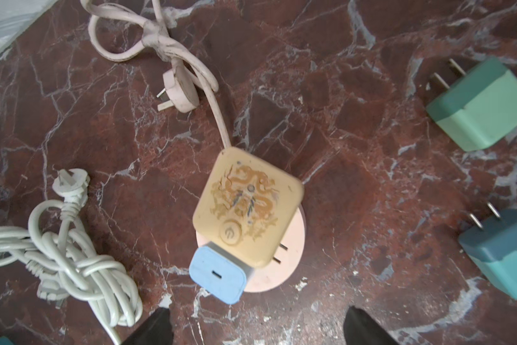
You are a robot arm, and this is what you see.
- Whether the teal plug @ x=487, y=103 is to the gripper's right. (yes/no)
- Yes.
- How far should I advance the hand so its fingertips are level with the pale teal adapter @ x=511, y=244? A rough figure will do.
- 58 mm.
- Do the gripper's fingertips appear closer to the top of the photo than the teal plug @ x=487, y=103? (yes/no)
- No.
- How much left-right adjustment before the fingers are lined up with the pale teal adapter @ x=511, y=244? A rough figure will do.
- Right 174 mm.
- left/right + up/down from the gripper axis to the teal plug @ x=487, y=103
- Right 156 mm, then up 73 mm.
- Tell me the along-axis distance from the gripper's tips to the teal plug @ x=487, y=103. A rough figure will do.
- 97 mm.
